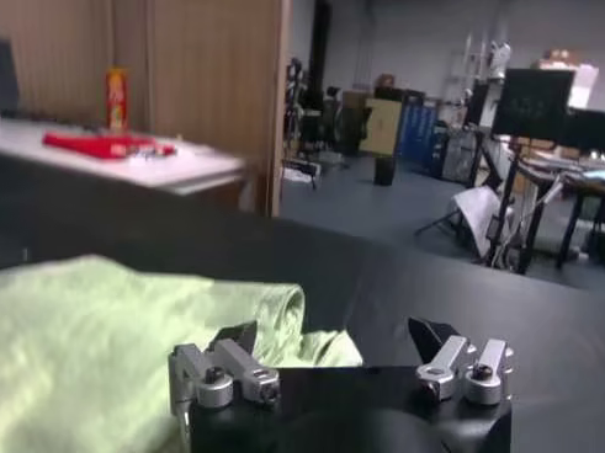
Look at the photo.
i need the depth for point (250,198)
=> 4.4 feet.
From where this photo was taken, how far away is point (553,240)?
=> 11.0 feet.
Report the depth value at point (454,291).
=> 1.5 feet.
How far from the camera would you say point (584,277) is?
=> 9.2 feet.
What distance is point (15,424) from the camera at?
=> 0.7 feet.
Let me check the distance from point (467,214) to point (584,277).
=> 3.0 feet.
